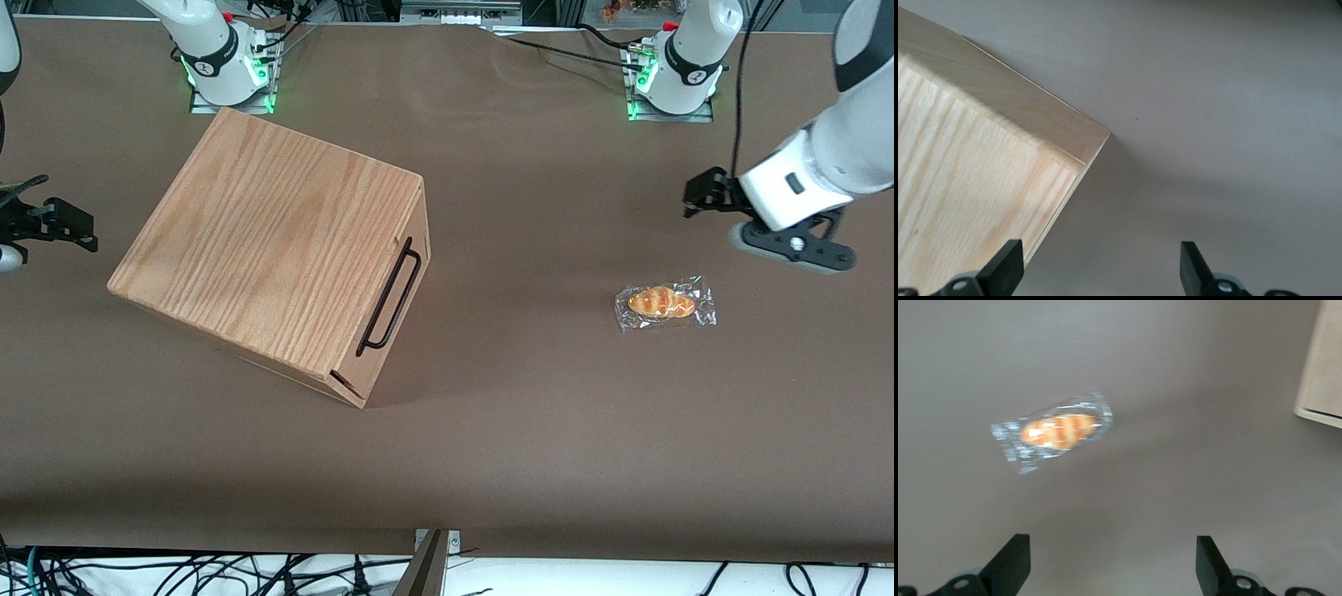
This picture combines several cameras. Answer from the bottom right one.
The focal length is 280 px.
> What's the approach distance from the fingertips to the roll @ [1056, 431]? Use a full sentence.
Moving straight along its axis, the tool tip reaches the level of the roll @ [1056, 431] after 0.340 metres.
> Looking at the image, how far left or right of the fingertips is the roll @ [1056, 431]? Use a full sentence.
The left/right gap between the gripper fingers and the roll @ [1056, 431] measures 0.118 metres left.
